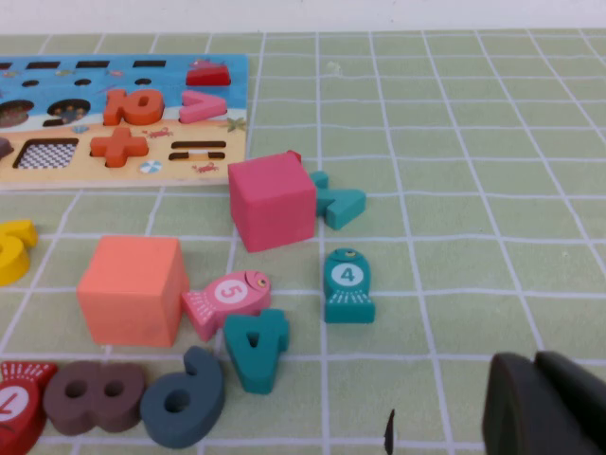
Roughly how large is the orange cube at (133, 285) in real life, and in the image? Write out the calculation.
True size: about 4.9 cm
Edges: (130, 345), (136, 236)
Size in the image = sqrt((136 - 130)^2 + (345 - 236)^2) = 109 px
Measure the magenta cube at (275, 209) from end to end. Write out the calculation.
True size: about 4.8 cm
Edges: (263, 157), (283, 244)
Size in the image = sqrt((283 - 263)^2 + (244 - 157)^2) = 89 px
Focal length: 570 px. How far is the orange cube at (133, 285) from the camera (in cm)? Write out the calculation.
Distance from the camera = focal length * true size / size in the image = 570 * 4.9 / 109 = 25.6 cm
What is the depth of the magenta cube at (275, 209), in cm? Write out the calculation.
Distance from the camera = focal length * true size / size in the image = 570 * 4.8 / 89 = 30.7 cm
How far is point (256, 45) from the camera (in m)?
0.515
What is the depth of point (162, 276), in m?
0.243
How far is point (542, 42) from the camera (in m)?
0.523
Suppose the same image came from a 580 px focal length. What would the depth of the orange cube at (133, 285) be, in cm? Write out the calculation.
Distance from the camera = focal length * true size / size in the image = 580 * 4.9 / 109 = 26.1 cm
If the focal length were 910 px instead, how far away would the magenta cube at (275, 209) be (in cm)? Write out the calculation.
Distance from the camera = focal length * true size / size in the image = 910 * 4.8 / 89 = 49.1 cm
